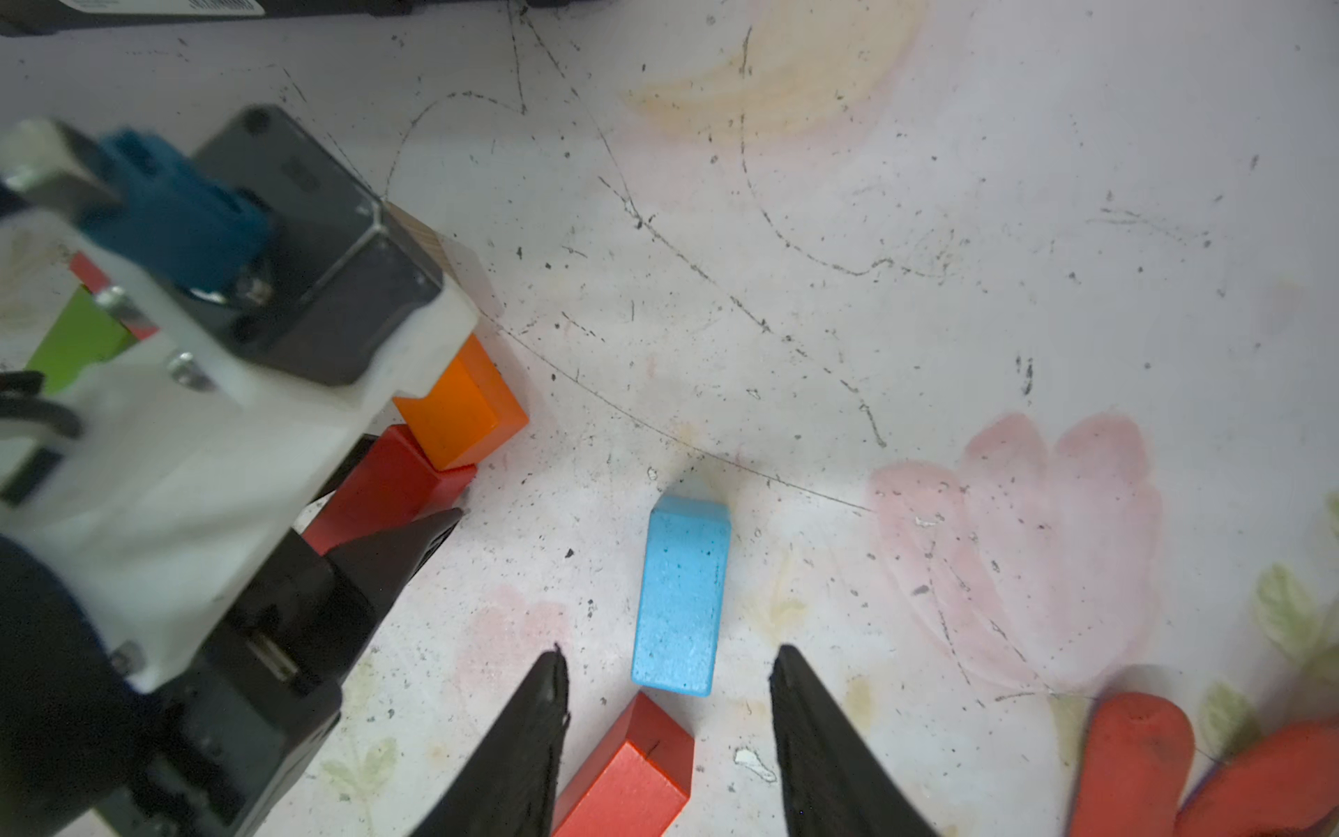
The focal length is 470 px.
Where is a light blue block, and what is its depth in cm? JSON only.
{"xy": [690, 524], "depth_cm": 16.3}
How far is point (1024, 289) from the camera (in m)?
0.179
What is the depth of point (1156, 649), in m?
0.173
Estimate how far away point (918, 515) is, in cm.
18.3
